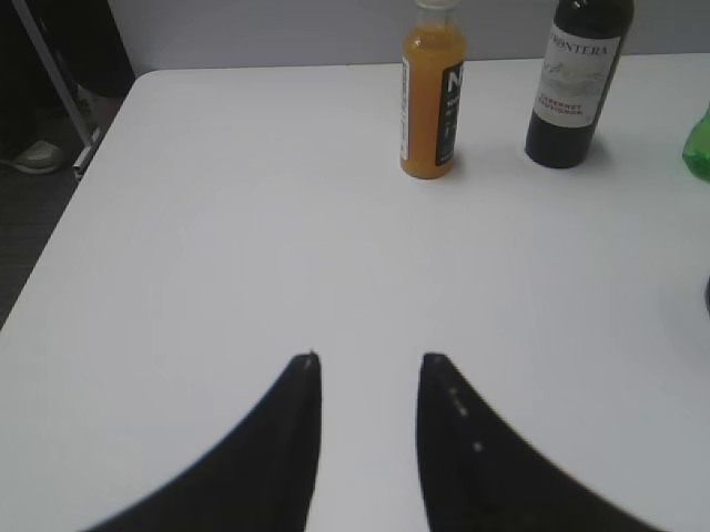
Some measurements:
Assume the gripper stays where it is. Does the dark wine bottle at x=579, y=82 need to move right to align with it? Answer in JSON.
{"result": false}
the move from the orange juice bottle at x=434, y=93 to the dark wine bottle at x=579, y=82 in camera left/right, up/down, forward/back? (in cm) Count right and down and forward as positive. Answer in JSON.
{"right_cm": 11.8, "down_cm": -0.8, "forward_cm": 0.0}
